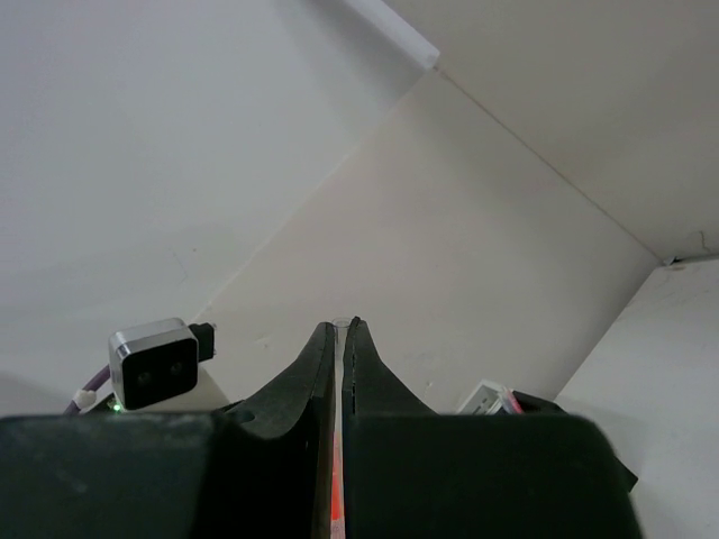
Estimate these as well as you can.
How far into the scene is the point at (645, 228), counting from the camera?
78.6 centimetres.
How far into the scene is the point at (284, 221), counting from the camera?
79.0 centimetres.
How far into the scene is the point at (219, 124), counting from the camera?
80.6 centimetres.
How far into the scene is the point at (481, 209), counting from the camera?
81.7 centimetres.
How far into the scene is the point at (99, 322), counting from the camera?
75.7 centimetres.
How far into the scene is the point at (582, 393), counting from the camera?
69.5 centimetres.
